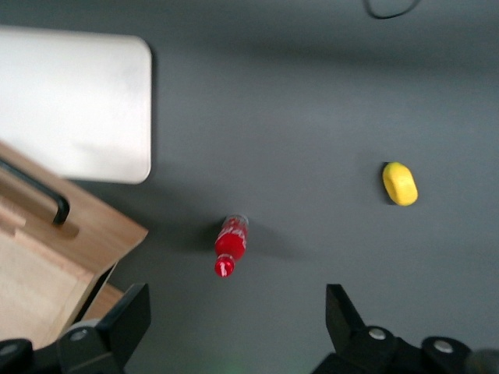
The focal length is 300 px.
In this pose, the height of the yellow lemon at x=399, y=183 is 5 cm.
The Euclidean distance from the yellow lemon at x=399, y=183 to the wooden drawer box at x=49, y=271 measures 56 cm.
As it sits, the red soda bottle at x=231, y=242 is 19 cm tall.
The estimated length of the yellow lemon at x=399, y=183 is 8 cm.
